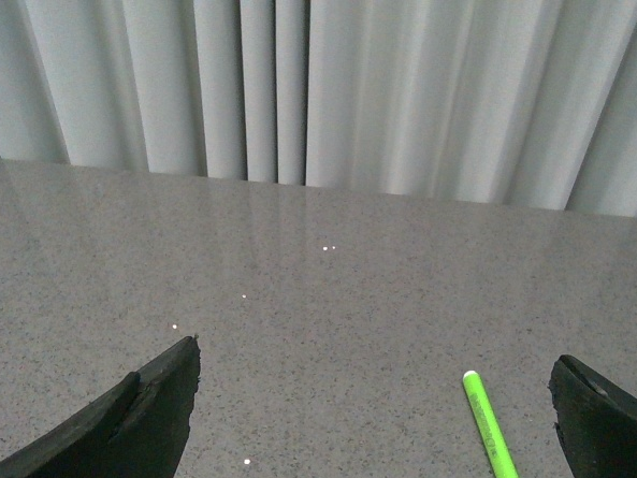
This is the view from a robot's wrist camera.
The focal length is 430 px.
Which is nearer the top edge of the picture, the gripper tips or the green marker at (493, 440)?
the gripper tips

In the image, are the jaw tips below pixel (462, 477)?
no

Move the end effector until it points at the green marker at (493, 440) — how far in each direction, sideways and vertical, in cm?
11.1 centimetres right, 20.6 centimetres down

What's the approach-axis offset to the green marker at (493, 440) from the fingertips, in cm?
around 13.3 centimetres

